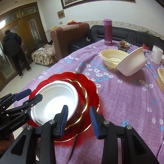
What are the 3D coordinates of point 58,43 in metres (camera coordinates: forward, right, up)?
(1.189, -0.396, 0.667)

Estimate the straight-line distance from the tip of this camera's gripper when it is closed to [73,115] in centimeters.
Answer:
3.9

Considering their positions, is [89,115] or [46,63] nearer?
[89,115]

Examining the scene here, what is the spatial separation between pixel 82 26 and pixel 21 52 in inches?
65.28

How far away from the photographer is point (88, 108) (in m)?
0.16

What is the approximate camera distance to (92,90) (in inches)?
7.22

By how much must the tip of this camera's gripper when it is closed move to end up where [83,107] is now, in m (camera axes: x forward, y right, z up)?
(0.043, 0.009, -0.012)

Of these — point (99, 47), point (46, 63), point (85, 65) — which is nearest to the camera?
point (85, 65)

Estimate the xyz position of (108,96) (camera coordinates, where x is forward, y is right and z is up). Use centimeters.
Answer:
(22.1, 7.9, -4.3)

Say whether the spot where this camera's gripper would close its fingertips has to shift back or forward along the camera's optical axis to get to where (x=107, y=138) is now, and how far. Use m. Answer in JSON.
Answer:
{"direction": "back", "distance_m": 0.074}

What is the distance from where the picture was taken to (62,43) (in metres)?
1.23

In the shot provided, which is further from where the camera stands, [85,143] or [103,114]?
[103,114]

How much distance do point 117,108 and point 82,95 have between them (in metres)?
0.10

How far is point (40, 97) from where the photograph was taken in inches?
6.22

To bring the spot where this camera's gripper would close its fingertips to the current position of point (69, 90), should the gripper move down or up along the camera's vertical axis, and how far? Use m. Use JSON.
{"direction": "up", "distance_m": 0.025}

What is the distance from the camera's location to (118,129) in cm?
6.8

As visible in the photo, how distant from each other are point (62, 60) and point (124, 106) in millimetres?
361

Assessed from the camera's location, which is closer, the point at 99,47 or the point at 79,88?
the point at 79,88

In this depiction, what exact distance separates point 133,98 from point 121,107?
0.05 m

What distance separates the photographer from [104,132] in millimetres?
65

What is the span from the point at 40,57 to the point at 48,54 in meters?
0.67

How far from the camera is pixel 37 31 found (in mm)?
2244

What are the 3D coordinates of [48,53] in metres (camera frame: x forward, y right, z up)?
(1.404, -0.667, 0.582)

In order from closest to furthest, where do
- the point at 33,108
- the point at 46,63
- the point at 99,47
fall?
1. the point at 33,108
2. the point at 99,47
3. the point at 46,63

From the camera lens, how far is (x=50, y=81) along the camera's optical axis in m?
0.24

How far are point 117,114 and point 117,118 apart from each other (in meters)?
0.01

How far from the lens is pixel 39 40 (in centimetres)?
251.5
